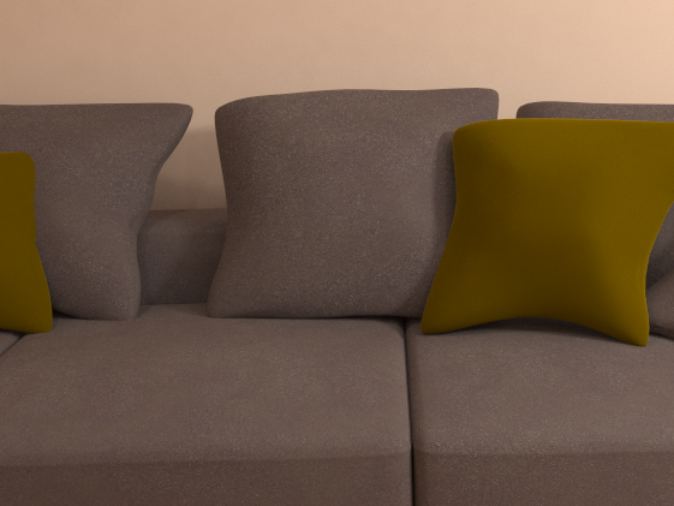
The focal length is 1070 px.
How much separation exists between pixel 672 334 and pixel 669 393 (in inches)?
10.8

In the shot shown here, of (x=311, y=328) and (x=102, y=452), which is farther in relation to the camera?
(x=311, y=328)

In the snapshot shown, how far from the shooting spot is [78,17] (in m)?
3.29

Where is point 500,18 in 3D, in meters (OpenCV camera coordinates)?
(0.50, -0.71, 3.24)

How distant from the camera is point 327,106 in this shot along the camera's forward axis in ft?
9.24

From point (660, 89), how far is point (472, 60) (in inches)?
23.0

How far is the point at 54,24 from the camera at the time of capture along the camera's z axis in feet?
10.8

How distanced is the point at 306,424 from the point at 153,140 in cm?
118

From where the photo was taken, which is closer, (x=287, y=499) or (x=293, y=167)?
(x=287, y=499)

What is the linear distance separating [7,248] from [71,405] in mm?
724

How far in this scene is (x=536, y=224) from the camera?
2432mm

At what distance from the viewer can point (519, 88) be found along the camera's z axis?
3.28 meters

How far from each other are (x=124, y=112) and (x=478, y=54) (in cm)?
109

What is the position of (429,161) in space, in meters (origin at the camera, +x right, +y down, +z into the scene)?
(0.24, -0.23, 2.72)

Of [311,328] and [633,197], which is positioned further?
[311,328]

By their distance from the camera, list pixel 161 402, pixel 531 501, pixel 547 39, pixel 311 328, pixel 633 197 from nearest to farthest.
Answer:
pixel 531 501, pixel 161 402, pixel 633 197, pixel 311 328, pixel 547 39

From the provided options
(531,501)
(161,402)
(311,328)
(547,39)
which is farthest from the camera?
(547,39)

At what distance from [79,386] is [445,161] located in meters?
1.08

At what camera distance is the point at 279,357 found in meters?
2.40

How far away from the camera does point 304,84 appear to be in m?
3.31

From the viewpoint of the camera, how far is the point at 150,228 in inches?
117

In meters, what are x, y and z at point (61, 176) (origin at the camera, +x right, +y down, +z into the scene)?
(-0.74, -0.21, 2.87)

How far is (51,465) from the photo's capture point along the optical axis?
205 cm
